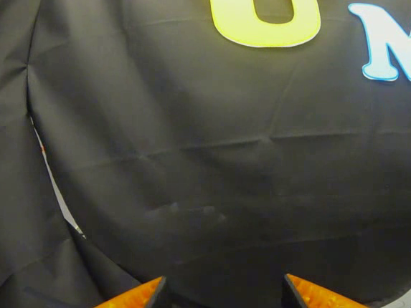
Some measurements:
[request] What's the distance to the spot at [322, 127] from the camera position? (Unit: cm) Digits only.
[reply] 54.6
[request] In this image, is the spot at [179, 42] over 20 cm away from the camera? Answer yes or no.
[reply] Yes
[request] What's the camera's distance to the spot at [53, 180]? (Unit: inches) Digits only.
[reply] 21.3
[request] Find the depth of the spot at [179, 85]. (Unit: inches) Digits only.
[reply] 21.0
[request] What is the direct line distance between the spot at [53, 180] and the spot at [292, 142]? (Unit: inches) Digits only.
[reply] 25.2
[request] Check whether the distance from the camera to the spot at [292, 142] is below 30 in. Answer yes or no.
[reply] Yes
